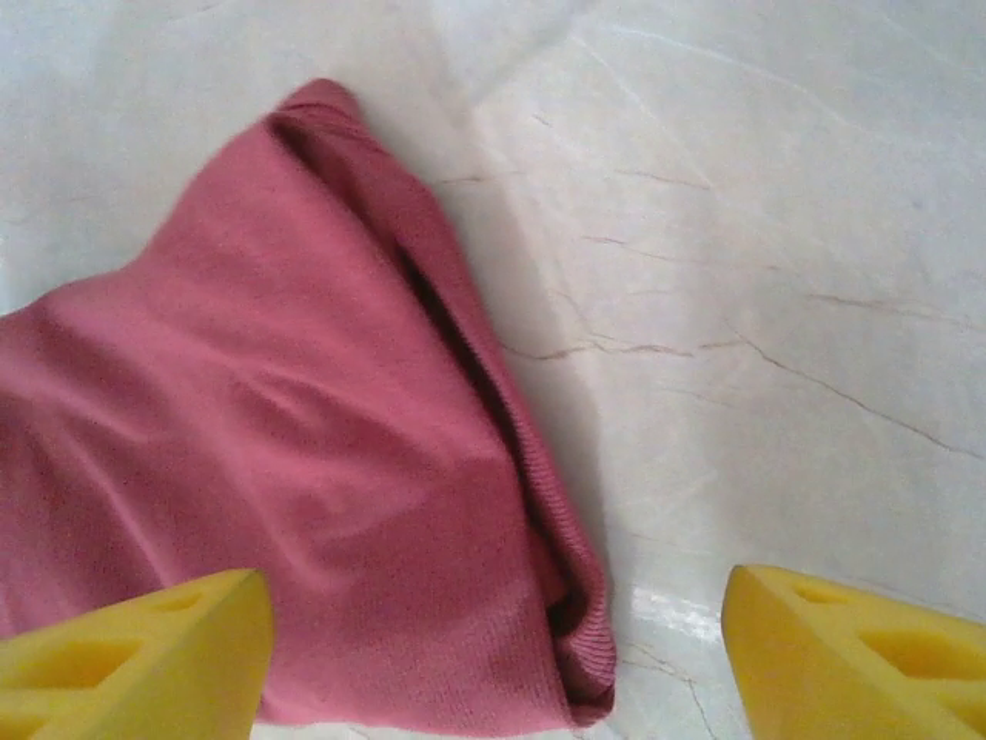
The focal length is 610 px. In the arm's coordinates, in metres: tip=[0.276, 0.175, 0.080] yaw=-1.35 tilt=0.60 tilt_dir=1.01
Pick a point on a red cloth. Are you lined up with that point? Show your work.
Red cloth: at (282, 396)
Going straight down, the gripper lands at: (614, 494)
Error right in the picture ≈ -0.089 m
Error up in the picture ≈ 0.025 m
Picture right, in the arm's axes = (cos(yaw), sin(yaw)) = (cos(-1.35), sin(-1.35)) = (0.219, -0.976)
Picture up, in the arm's axes = (-sin(yaw), cos(yaw)) = (0.976, 0.219)
Move = error right · picture right + error up · picture up = -0.089 · (0.219, -0.976) + 0.025 · (0.976, 0.219) = (0.005, 0.092) m
Target = tip + move = (0.276, 0.175) + (0.005, 0.092) = (0.281, 0.267) m
Length of the move = √(0.005² + 0.092²) = 0.092 m
Lined up (within 0.02 m)? 0.092 ≥ 0.02, so no
